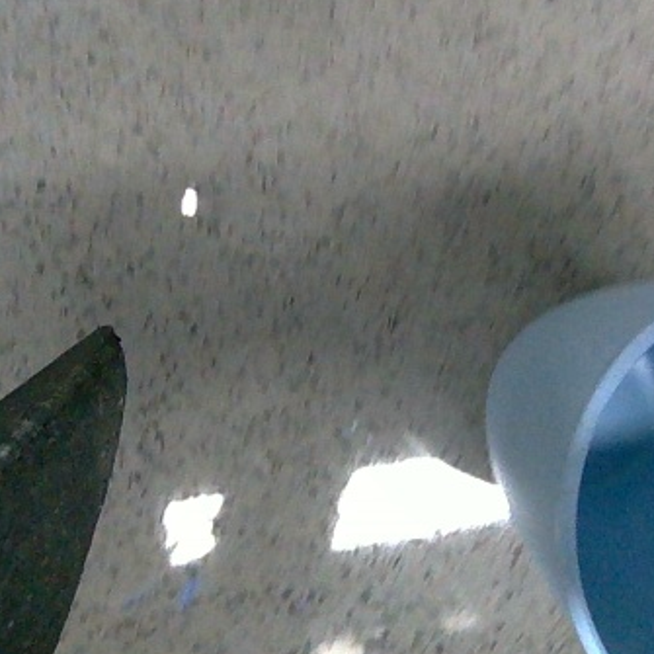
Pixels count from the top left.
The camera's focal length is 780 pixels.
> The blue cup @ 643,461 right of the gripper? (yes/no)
yes
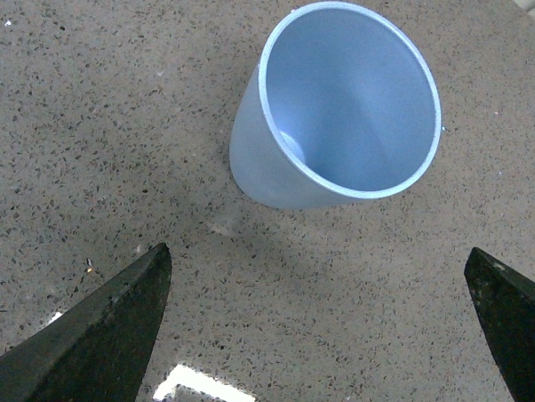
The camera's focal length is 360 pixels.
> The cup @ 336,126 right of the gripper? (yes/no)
yes
